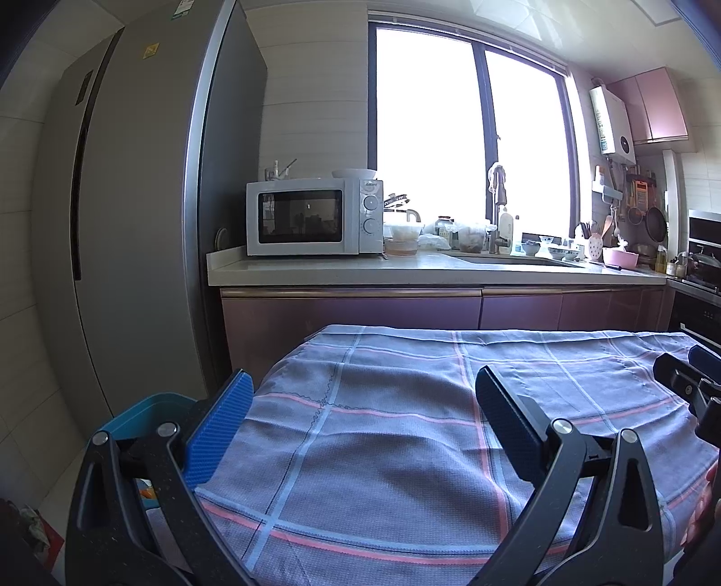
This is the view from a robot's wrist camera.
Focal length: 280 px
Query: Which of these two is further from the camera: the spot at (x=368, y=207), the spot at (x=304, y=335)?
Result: spot at (x=368, y=207)
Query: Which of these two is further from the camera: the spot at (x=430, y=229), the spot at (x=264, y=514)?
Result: spot at (x=430, y=229)
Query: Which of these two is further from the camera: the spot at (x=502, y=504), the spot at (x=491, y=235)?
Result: spot at (x=491, y=235)
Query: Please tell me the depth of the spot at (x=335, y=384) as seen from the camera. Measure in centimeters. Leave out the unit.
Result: 31.6
